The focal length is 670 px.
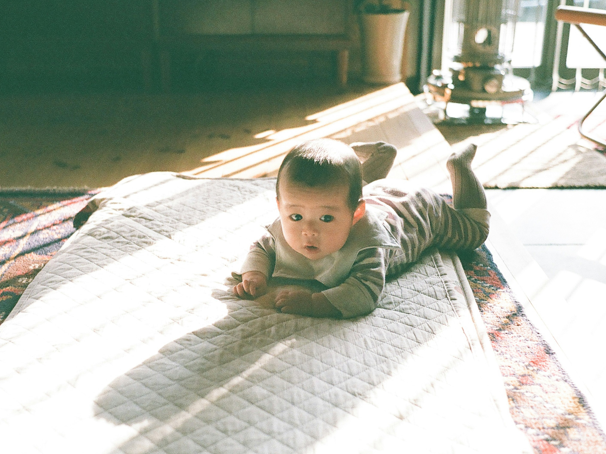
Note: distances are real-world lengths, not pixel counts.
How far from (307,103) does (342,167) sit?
2507mm

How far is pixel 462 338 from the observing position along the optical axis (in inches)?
53.6

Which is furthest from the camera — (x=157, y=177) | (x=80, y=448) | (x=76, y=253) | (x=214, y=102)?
(x=214, y=102)

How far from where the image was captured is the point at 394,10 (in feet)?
13.3

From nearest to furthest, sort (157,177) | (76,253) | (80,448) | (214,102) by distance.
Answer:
(80,448)
(76,253)
(157,177)
(214,102)

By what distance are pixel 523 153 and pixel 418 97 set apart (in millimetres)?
1298

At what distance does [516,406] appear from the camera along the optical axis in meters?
1.23

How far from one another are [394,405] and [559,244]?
3.57 feet

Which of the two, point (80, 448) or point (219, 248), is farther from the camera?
point (219, 248)

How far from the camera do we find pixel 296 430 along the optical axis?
43.2 inches

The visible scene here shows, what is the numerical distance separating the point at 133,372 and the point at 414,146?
2.00 m

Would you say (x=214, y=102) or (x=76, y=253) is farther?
(x=214, y=102)

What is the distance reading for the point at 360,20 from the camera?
4150mm

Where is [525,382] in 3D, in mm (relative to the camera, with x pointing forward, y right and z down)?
(1297, 421, 295)

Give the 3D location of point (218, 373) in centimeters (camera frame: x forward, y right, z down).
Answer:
(124, -16, 27)

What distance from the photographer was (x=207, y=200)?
80.6 inches

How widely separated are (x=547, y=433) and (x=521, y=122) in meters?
2.59

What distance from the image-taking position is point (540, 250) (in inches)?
78.1

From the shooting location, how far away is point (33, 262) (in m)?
1.81

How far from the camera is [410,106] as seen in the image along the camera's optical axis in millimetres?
3717

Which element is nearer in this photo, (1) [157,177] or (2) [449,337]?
(2) [449,337]

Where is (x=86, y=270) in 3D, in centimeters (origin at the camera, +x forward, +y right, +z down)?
(160, -52, 10)

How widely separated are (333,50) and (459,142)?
4.24ft
